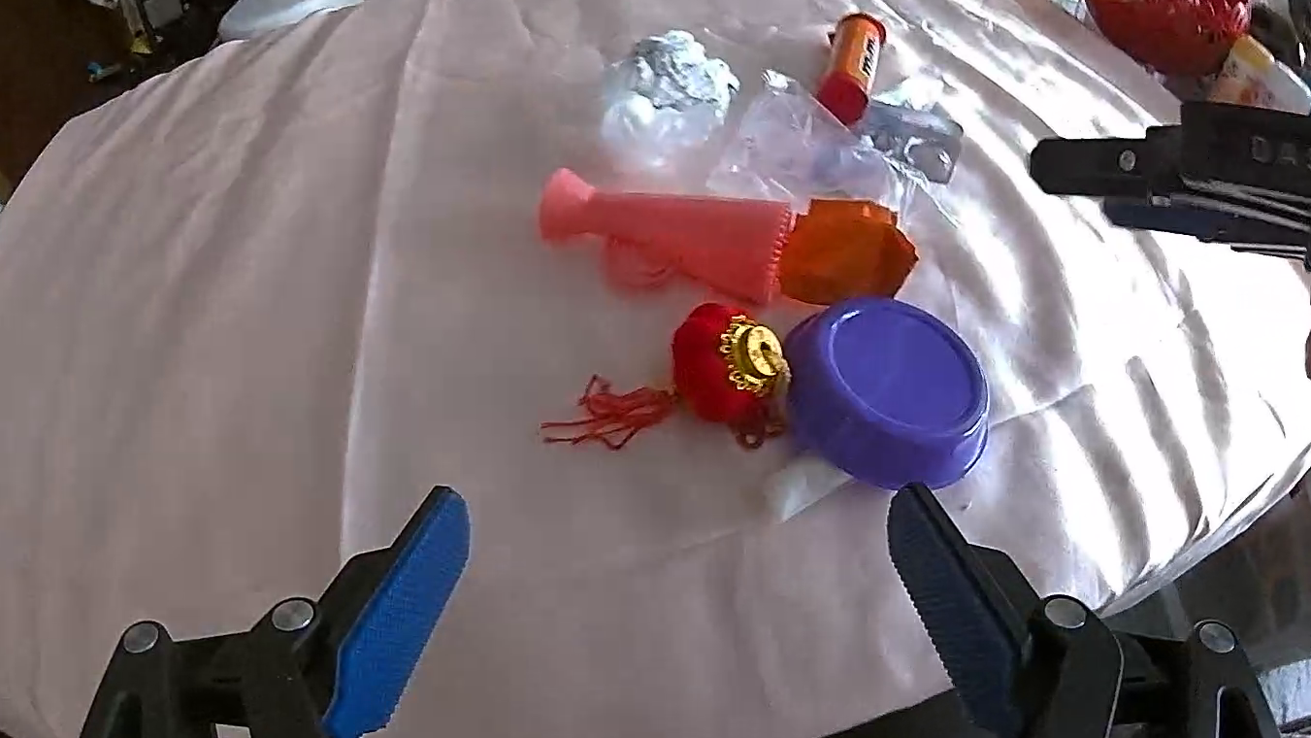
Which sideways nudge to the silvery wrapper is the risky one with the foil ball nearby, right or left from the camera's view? Left
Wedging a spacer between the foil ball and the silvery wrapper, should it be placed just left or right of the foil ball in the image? Right
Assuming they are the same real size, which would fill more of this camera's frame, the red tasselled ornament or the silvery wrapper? The red tasselled ornament
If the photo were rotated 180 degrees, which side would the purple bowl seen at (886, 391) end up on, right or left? Left
